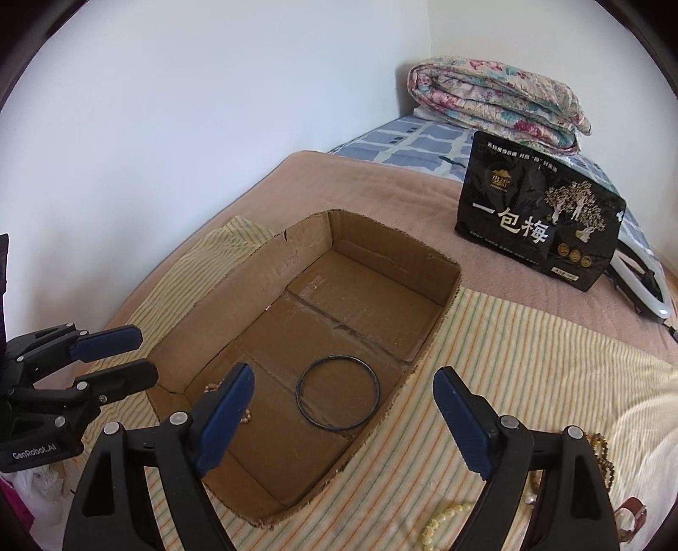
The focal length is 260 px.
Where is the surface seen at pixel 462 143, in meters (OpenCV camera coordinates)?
(0.367, -0.455, 0.628)

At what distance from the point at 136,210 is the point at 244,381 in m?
0.372

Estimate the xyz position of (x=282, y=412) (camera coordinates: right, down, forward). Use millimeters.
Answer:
(-49, 100, 202)

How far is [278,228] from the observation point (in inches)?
14.50

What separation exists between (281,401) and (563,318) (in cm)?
33.1

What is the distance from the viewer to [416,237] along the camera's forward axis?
1.110ft

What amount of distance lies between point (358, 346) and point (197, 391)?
0.536ft

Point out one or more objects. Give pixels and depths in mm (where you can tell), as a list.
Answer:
- brown bead strand (601, 456)
- pink blanket (381, 190): 423 mm
- single dark ring bangle (337, 394)

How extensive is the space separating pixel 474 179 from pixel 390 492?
0.346 meters

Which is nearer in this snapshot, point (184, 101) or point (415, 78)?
point (184, 101)

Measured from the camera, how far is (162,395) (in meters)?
0.175

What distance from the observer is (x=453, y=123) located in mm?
785

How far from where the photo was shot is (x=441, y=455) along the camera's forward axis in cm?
16.8

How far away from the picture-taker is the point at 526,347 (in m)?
0.216

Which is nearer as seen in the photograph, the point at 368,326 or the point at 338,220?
the point at 368,326

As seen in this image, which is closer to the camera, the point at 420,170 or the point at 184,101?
the point at 184,101

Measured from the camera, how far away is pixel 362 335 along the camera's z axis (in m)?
0.242

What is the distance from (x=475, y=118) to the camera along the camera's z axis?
0.728 m
